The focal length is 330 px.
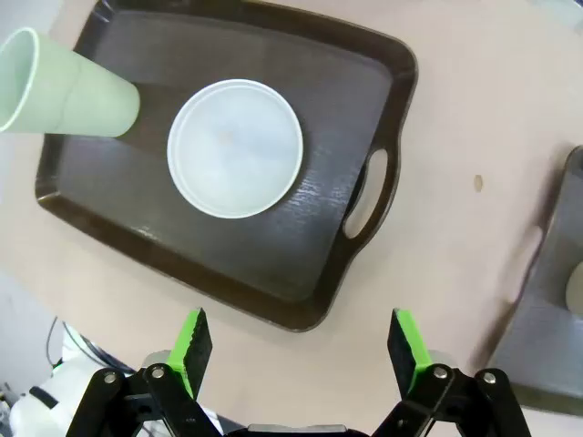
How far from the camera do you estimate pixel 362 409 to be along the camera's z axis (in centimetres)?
32.5

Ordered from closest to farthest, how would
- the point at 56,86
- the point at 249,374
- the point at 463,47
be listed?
the point at 56,86 → the point at 463,47 → the point at 249,374

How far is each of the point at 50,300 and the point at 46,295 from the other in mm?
12

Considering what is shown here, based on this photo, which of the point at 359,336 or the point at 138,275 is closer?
the point at 359,336

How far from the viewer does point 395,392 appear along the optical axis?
31.8 centimetres

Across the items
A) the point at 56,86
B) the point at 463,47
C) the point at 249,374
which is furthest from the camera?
the point at 249,374

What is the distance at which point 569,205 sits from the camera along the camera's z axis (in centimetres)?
26.3

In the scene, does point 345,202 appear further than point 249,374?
No

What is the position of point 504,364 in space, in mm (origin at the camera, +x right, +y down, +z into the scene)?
(235, 156, 291)

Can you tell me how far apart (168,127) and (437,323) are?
34.0 cm

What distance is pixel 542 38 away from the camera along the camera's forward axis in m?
0.249

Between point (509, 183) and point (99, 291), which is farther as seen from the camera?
point (99, 291)

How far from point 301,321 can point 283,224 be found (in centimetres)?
9.3

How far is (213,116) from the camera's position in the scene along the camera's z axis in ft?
0.912

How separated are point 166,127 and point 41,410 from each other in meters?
0.448

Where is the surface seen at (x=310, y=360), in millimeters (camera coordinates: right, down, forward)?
(19, 144, 328)

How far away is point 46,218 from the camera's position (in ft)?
1.201

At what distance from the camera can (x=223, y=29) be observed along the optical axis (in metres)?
0.299

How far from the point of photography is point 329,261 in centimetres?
30.5

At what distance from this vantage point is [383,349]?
315 mm

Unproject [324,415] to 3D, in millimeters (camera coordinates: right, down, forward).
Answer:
(37, 218, 333)

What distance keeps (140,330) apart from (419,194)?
34.5 centimetres

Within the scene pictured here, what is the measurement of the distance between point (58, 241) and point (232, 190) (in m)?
0.274
